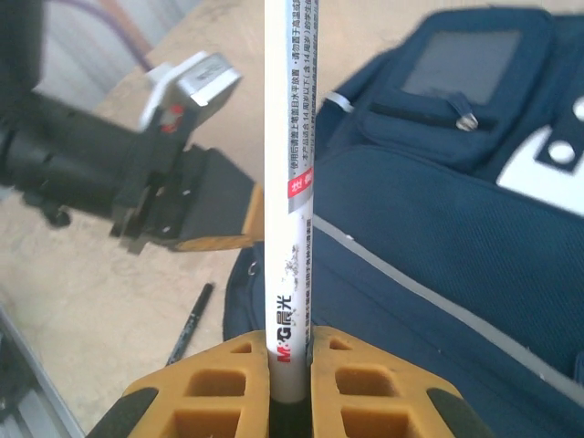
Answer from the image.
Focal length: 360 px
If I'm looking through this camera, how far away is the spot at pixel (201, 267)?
0.39 m
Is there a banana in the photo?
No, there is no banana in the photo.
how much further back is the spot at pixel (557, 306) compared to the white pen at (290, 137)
0.13 m
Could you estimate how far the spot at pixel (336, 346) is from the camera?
0.08 m
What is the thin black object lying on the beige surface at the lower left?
It looks like a black pen.
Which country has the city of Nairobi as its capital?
Kenya
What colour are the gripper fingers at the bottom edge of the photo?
The gripper fingers are orange-yellow.
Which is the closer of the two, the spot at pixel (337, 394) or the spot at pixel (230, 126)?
The spot at pixel (337, 394)
